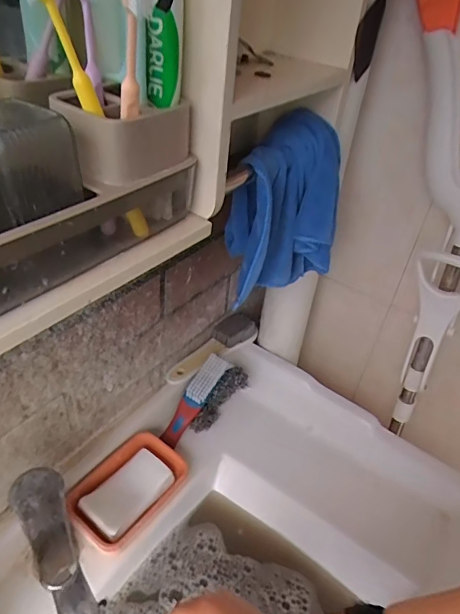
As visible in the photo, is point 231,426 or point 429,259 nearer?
point 429,259

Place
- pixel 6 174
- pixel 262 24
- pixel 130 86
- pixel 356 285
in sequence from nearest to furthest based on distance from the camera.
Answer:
1. pixel 6 174
2. pixel 130 86
3. pixel 262 24
4. pixel 356 285

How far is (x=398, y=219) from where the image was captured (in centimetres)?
70.1

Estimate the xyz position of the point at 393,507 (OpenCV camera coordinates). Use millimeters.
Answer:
(213, 260, 609)

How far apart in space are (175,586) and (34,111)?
20.78 inches

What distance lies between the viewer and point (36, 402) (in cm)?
48.4

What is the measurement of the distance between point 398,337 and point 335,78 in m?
0.412

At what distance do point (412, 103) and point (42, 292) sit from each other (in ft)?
1.646

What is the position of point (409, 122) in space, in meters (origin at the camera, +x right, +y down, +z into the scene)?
(0.223, -0.231, 0.584)

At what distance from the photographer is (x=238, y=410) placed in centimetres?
69.7

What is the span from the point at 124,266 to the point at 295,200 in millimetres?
246

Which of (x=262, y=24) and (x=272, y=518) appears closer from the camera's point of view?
(x=262, y=24)

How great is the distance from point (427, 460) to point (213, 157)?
0.509m

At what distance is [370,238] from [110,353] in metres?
0.443

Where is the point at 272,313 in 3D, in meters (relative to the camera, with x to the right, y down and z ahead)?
(0.067, 0.011, 0.746)

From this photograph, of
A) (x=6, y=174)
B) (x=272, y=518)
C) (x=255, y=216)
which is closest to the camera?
(x=6, y=174)

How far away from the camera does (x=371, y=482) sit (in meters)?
0.633

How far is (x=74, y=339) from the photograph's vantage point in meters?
0.492

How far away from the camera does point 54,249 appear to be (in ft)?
0.940

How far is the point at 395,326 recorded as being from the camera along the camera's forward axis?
2.436 feet

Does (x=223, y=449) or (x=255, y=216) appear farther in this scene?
(x=223, y=449)

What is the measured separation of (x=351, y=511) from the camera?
60.4 cm

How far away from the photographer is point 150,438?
0.619 meters
